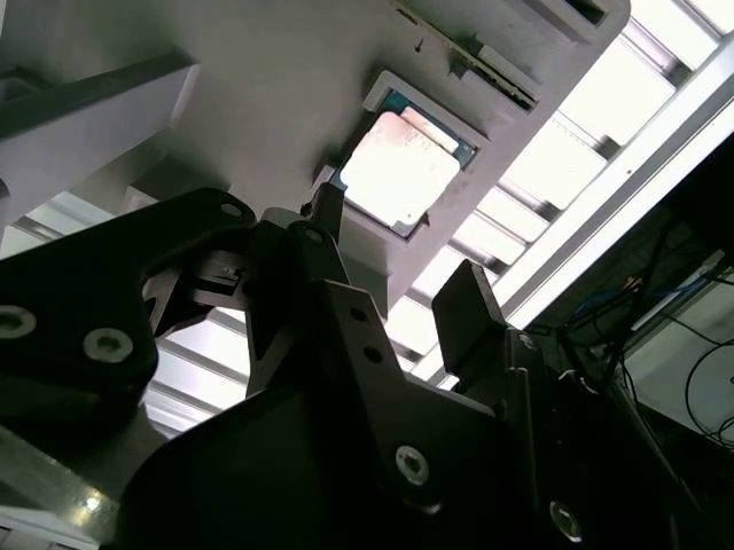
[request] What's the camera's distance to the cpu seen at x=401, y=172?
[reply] 20.2 cm
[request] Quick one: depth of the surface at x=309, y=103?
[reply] 20.3 cm
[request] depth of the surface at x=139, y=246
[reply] 8.6 cm
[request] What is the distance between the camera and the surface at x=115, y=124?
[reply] 14.9 cm
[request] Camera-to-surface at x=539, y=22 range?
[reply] 18.2 cm
